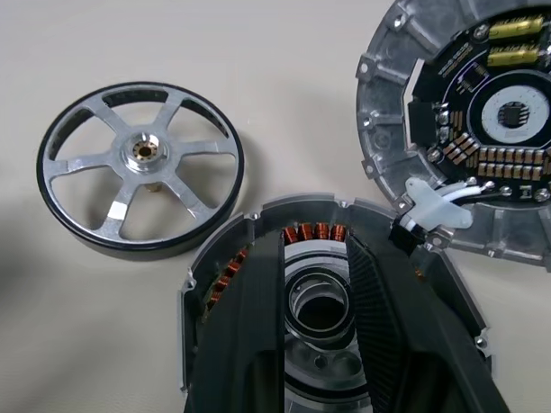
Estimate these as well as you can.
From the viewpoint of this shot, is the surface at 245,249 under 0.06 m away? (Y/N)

N

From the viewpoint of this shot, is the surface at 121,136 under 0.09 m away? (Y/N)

N

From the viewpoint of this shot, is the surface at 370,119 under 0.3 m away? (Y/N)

Y

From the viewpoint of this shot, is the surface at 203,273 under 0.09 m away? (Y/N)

N

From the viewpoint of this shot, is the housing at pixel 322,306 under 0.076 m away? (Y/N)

N

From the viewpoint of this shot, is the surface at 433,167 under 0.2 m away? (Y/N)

Y

